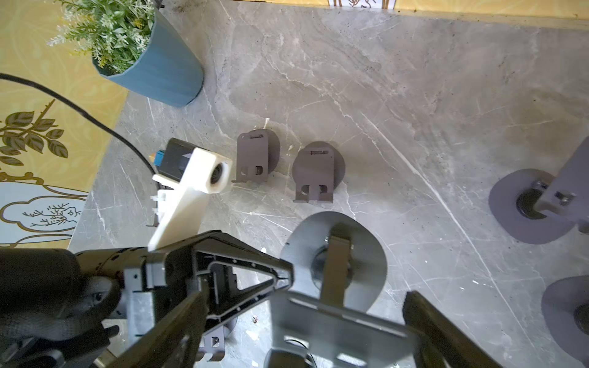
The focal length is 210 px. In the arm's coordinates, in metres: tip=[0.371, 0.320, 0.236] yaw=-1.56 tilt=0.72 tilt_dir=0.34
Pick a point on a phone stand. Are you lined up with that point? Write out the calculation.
Phone stand: pixel (335, 249)
Going straight down, the gripper lands at: (343, 255)
Gap right in the image ≈ 0.009 m, after correcting for the viewing angle (in raw pixels, the point is left of the landing spot)
Gap up in the image ≈ 0.019 m
Image right, in the arm's axes = (cos(yaw), sin(yaw)) = (cos(-1.56), sin(-1.56)) = (0.011, -1.000)
Image up, in the arm's axes = (-sin(yaw), cos(yaw)) = (1.000, 0.011)
Move = gap right × image right + gap up × image up = 0.009 × (0.011, -1.000) + 0.019 × (1.000, 0.011) = (0.019, -0.009) m
Goal = tip + move = (0.371, 0.320) + (0.019, -0.009) = (0.390, 0.311) m
Distance to move = √(0.019² + (-0.009)²) = 0.021 m
Lined up (within 0.02 m)? 0.021 ≥ 0.02, so no
